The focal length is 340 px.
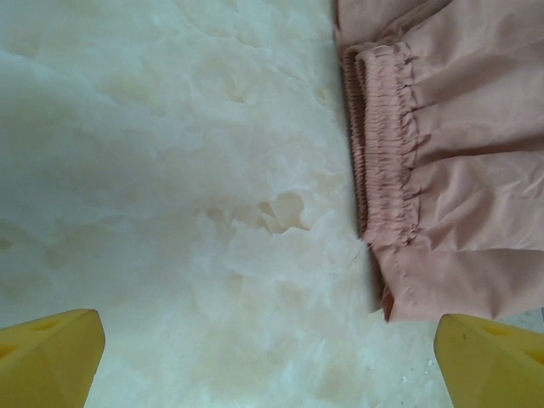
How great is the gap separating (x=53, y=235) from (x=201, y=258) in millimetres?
67

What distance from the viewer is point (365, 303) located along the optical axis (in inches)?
9.97

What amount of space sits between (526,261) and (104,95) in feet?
1.032

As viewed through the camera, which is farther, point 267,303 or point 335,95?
point 335,95

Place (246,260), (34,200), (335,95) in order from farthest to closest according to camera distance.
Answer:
(335,95) → (246,260) → (34,200)

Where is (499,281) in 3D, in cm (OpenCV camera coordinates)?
(18.9, 6.1, 26.8)

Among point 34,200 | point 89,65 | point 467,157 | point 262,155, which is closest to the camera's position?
point 34,200

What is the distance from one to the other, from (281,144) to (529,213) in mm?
178

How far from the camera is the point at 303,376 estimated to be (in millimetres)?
201

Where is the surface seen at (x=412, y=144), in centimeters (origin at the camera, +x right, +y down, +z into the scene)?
(11.6, -5.0, 26.4)

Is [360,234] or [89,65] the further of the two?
[360,234]

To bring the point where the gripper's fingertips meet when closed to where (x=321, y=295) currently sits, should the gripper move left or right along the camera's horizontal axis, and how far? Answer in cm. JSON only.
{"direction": "right", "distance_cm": 3.6}

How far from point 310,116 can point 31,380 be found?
0.741 feet

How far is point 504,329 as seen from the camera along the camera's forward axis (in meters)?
0.080

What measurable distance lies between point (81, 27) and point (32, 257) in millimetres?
106

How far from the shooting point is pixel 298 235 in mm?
220

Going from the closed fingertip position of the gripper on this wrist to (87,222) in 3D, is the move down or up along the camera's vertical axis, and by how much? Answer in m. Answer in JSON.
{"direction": "up", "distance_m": 0.028}

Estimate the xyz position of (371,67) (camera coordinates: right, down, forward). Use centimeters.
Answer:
(7.9, -10.5, 25.1)

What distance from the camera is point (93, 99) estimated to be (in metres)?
0.151

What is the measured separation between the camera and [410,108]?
0.864 ft

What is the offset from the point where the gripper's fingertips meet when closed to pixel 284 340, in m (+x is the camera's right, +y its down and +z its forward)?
(0.010, 0.044, 0.103)

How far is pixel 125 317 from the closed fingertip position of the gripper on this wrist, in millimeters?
80

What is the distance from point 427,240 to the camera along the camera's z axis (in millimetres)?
262

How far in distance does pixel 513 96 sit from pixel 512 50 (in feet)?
0.121

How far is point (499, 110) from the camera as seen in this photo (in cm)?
24.7

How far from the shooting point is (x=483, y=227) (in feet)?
0.781

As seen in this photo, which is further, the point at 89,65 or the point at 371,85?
the point at 371,85
